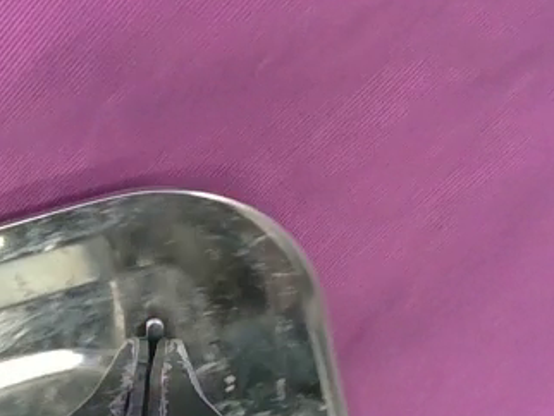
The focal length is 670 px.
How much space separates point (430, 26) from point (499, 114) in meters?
0.025

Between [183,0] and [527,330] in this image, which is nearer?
[183,0]

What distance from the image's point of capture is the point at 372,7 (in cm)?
13.1

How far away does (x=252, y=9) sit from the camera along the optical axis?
0.126 meters

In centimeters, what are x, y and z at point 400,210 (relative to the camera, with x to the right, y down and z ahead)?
(2.6, 0.1, 14.7)

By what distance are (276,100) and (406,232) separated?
0.042 m

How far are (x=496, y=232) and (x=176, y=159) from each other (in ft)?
0.240

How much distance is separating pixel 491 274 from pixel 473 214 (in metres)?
0.016

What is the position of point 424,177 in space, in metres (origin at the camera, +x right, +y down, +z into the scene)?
(0.030, -0.006, 0.146)

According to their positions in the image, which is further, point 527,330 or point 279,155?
point 527,330

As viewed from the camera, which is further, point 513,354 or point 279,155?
point 513,354

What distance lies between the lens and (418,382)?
0.165 meters

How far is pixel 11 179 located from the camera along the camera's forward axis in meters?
0.125

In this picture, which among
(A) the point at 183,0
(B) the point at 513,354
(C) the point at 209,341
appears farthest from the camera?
(B) the point at 513,354

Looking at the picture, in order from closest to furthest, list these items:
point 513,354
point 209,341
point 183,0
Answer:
1. point 183,0
2. point 209,341
3. point 513,354

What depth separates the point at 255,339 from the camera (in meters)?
0.150

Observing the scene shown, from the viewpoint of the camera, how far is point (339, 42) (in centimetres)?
13.2

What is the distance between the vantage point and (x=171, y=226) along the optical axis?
13.7cm

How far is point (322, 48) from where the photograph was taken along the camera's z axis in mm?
131

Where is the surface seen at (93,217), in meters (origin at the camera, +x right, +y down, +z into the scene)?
(-0.037, 0.002, 0.132)

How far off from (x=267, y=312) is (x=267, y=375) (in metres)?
0.016

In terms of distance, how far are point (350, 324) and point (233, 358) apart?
0.028 metres

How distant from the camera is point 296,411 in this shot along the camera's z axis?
0.518 feet
